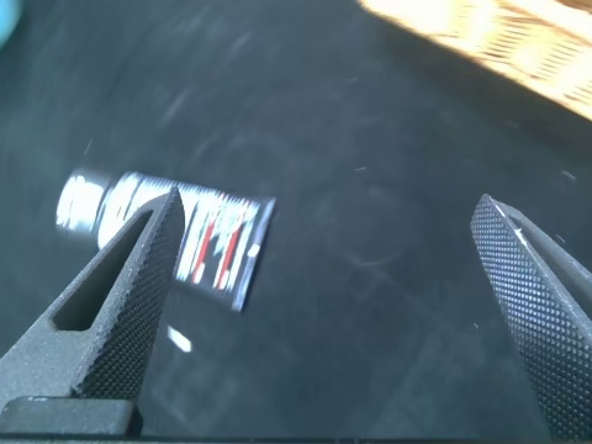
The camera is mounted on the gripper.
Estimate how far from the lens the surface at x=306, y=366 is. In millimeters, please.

The range from the camera to the surface at x=306, y=366 is 256 mm.

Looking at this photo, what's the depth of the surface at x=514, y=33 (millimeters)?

From the viewpoint of this photo, the surface at x=514, y=33 is 217 mm away.

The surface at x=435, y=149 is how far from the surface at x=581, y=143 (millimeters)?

The actual distance between the surface at x=581, y=143 and the surface at x=435, y=149 is close to 83 mm.

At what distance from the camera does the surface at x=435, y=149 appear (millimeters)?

The surface at x=435, y=149 has a depth from the camera of 255 mm.

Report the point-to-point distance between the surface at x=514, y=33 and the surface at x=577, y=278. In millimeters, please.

A string stretched from the surface at x=514, y=33 to the surface at x=577, y=278 would measure 181 mm.

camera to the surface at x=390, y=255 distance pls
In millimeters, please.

Relative to the camera, the surface at x=390, y=255 sits at a depth of 253 mm.

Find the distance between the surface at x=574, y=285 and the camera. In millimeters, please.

The surface at x=574, y=285 has a depth from the camera of 89 mm.

